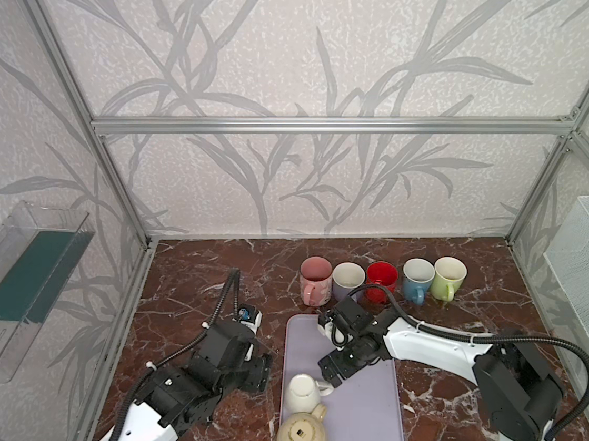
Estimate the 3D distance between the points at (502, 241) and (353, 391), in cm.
72.1
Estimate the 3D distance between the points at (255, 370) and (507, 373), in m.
0.391
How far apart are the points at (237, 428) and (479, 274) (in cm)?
80.4
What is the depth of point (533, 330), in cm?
102.6
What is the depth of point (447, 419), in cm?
87.8
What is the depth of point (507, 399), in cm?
48.5
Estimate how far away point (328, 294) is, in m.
1.048
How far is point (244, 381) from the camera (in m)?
0.674
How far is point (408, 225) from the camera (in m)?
1.263
